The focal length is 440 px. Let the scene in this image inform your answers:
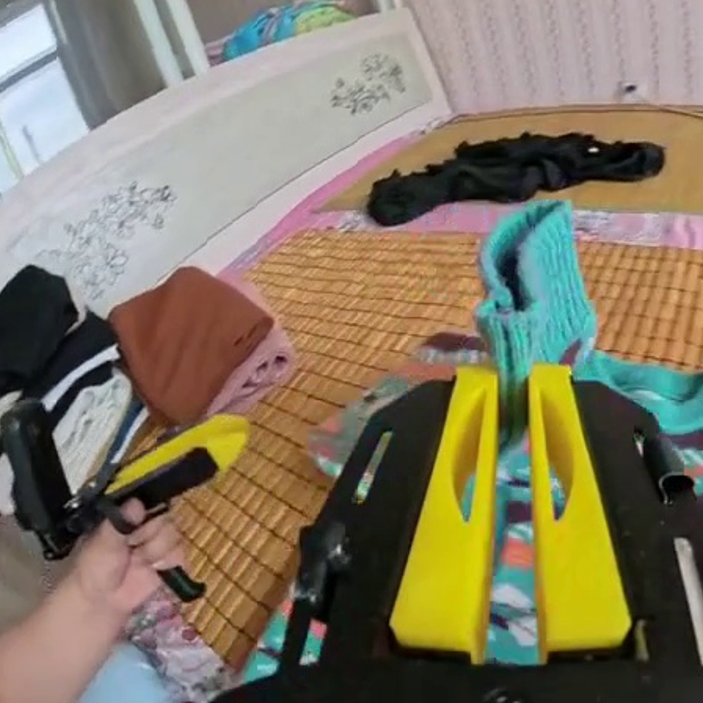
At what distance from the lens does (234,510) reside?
23.25 inches

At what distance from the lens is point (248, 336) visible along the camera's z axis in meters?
0.755

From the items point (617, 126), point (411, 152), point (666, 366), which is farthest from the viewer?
point (411, 152)

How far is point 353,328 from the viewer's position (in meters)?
0.775

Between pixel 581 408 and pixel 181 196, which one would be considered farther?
pixel 181 196

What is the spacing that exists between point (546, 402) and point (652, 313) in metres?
0.542

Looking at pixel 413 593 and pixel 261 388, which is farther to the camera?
pixel 261 388

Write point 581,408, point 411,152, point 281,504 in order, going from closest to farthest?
1. point 581,408
2. point 281,504
3. point 411,152

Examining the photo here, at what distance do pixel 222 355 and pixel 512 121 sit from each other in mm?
1307

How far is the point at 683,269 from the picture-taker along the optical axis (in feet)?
1.736

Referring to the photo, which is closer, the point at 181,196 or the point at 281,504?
the point at 281,504

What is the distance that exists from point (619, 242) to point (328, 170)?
1043mm

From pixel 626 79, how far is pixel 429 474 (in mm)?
1716

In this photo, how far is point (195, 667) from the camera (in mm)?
448

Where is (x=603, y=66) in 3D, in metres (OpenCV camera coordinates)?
(0.804, -1.043, 1.193)

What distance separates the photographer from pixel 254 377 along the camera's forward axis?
2.418ft

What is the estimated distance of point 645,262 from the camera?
57.8 cm

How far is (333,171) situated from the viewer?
1447 millimetres

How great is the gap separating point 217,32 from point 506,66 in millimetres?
1101

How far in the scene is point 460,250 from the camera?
0.824 metres

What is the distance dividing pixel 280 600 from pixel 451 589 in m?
0.472

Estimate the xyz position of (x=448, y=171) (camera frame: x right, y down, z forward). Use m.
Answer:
(0.214, -0.440, 1.012)

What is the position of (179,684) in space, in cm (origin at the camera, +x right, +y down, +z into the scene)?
(-24.5, 38.9, 44.8)
